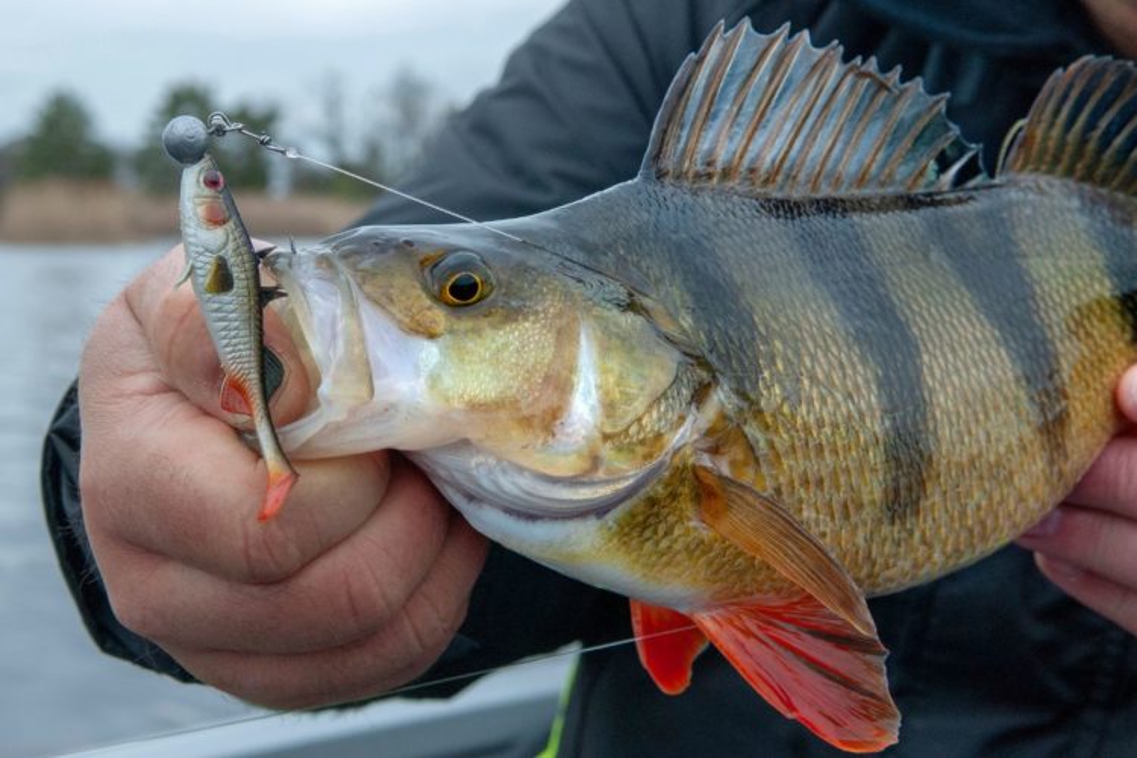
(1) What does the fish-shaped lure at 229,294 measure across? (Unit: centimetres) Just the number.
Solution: 1.8
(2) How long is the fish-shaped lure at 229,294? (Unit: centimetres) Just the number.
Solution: 9.3
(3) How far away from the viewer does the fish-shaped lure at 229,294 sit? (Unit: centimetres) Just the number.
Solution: 40.1
